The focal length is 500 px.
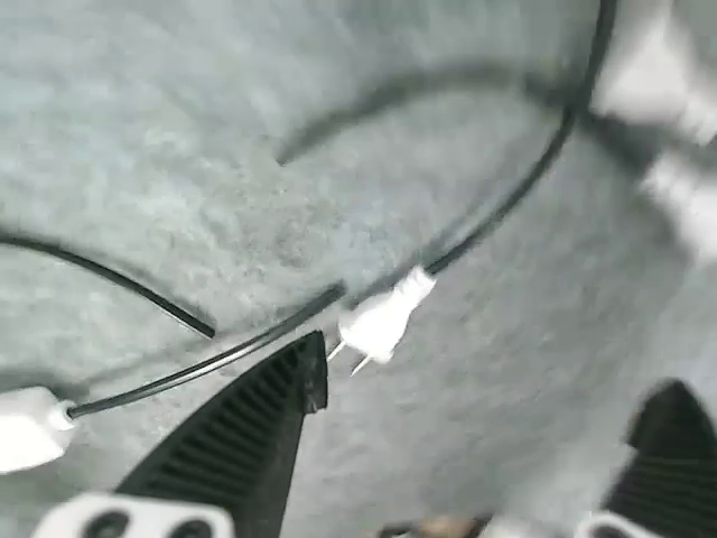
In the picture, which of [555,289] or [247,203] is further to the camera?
[555,289]

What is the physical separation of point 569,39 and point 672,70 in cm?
3.0

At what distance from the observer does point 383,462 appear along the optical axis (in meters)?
0.24

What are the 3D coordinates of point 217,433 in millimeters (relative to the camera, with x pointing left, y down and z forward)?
(28, 30, 92)

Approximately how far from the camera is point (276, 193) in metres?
0.17

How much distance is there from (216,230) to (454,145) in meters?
0.09

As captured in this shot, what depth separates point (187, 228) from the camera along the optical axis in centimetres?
17.8

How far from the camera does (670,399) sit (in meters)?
0.10

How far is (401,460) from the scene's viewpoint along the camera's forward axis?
0.24 meters

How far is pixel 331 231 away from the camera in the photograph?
0.592ft

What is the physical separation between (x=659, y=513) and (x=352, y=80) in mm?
131

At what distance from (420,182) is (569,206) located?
0.05 metres

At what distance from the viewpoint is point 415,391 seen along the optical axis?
0.22 m

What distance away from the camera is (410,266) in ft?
0.62

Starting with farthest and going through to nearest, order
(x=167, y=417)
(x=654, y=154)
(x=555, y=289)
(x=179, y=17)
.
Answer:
(x=167, y=417) > (x=555, y=289) > (x=654, y=154) > (x=179, y=17)

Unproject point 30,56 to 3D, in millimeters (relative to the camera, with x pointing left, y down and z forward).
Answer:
(99, -62, 147)

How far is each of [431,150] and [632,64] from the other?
6.1 centimetres

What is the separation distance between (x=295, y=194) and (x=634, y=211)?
0.12 metres

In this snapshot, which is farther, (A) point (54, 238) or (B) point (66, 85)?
(A) point (54, 238)

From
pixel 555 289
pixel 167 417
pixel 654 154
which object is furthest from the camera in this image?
pixel 167 417

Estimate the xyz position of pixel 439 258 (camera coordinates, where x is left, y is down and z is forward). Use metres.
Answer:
(-0.026, -0.004, 0.187)

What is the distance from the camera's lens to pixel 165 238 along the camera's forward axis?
180 mm

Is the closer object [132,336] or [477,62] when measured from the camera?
[477,62]
